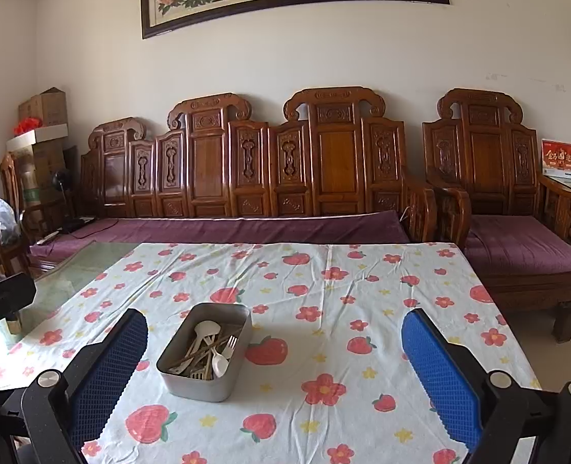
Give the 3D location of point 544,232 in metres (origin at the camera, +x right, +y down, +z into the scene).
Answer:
(1.179, 0.008, 1.078)

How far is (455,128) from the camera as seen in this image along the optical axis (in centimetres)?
137.4

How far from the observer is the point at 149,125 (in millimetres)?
1760

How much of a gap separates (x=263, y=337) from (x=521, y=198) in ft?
4.994

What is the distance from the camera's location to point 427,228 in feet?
3.176

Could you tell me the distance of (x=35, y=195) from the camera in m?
1.617

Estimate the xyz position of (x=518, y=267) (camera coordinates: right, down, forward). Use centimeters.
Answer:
(82.5, 12.9, 88.8)

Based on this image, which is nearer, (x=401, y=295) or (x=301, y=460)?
(x=301, y=460)

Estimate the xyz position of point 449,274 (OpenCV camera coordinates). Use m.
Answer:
(0.422, 0.110, 0.728)

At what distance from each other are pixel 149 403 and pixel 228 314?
245mm

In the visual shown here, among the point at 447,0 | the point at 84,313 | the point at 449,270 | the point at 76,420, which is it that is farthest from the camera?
the point at 447,0

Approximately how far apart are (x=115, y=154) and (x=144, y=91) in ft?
1.477

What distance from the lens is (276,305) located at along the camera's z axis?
0.687 m

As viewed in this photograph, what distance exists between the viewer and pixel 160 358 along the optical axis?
46.3 cm

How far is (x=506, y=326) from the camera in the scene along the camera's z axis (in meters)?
0.510

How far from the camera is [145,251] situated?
3.354 feet

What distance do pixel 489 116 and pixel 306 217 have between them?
112.8 centimetres

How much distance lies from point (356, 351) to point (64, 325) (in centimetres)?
67.2

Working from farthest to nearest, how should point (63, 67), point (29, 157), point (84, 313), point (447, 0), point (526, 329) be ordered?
point (63, 67) → point (29, 157) → point (447, 0) → point (526, 329) → point (84, 313)

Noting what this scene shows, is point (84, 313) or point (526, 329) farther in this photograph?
point (526, 329)

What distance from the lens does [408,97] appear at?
1.427m

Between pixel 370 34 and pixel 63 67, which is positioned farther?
pixel 63 67

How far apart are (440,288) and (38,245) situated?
6.398ft
